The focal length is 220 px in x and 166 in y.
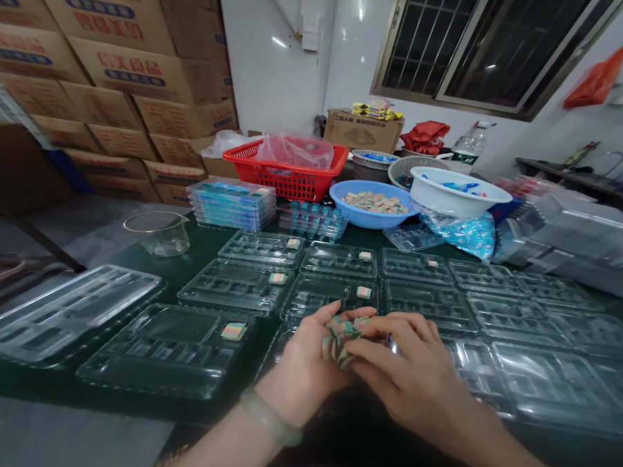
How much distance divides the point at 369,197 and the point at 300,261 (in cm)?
41.0

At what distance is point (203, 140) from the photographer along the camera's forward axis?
1362mm

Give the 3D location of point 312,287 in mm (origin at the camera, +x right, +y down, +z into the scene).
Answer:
(3, 128, 395)

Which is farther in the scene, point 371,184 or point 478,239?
point 371,184

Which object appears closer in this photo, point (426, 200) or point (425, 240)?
point (426, 200)

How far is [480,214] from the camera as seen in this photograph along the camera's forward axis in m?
0.502

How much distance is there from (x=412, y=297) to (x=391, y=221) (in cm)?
26.8

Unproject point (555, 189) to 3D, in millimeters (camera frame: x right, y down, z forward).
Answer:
(860, -210, 641)

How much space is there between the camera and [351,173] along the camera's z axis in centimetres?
92.0

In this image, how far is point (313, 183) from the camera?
665mm

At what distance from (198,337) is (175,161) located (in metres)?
1.552

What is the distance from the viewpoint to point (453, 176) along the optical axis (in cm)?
59.2

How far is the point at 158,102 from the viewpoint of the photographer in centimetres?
122.7

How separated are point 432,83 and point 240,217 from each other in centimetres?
203.7

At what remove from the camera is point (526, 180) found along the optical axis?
78.7cm

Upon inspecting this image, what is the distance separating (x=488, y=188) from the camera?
57.1 centimetres

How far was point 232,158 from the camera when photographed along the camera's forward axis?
61.9 cm

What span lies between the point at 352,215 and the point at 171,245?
0.405 m

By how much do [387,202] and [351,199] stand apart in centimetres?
11.5

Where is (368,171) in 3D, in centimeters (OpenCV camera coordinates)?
(24.4, -35.5, 89.5)

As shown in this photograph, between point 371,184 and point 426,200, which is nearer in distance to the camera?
point 426,200
